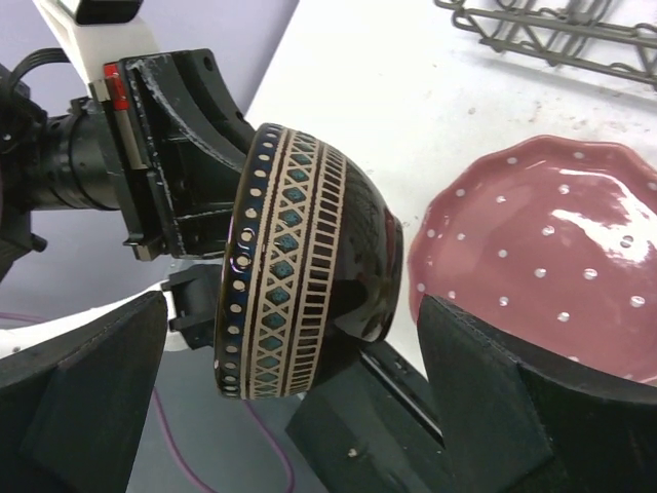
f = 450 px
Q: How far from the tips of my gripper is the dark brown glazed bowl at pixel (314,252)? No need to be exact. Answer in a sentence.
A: The dark brown glazed bowl at pixel (314,252) is located 20 mm from the end effector's fingertips.
